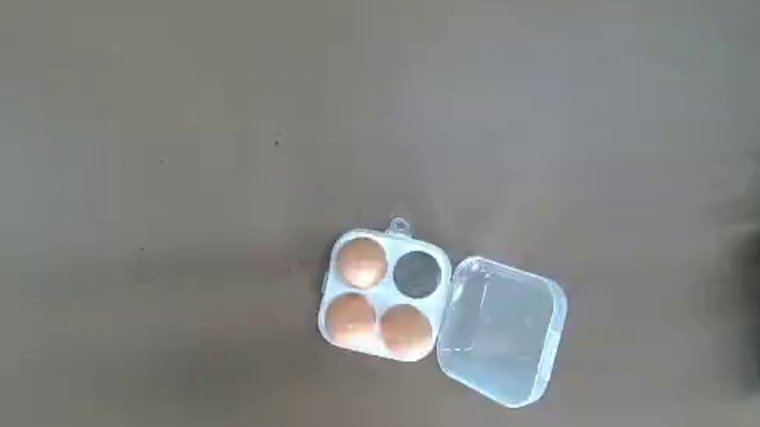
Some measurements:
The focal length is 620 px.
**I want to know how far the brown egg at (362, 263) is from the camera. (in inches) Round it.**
20 inches

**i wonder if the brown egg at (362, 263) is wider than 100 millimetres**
no

